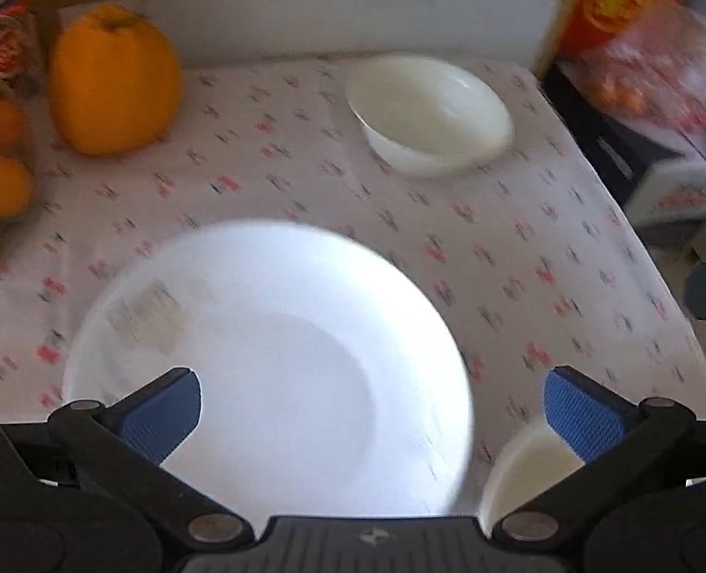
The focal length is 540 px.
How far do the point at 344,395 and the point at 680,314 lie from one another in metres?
0.251

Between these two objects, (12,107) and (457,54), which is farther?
(457,54)

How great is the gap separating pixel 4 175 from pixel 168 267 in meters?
0.128

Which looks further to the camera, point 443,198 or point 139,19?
point 443,198

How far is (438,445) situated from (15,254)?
262 millimetres

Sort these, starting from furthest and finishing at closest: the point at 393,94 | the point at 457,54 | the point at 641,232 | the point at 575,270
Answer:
the point at 641,232, the point at 457,54, the point at 393,94, the point at 575,270

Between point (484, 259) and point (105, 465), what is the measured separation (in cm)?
29.2

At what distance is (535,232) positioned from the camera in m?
0.355

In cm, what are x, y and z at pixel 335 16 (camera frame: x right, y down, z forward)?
(-1.7, -23.0, 41.4)

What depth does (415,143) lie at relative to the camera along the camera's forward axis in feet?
1.260

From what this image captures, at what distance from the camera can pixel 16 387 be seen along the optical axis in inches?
9.35

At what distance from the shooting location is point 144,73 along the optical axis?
0.953ft

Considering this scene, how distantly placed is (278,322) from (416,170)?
15.1 cm

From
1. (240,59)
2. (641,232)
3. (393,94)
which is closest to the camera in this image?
(393,94)

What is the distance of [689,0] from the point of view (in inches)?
24.91

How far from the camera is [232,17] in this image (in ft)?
1.272

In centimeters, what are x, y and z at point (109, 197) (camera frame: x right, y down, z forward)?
(-15.7, -5.5, 31.3)

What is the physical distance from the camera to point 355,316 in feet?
0.861

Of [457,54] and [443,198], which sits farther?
[457,54]

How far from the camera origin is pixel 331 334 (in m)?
0.263

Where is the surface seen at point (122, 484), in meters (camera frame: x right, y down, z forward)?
(-0.034, 0.030, 0.070)

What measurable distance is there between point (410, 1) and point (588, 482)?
449mm

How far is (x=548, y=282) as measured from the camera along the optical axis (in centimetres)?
33.2
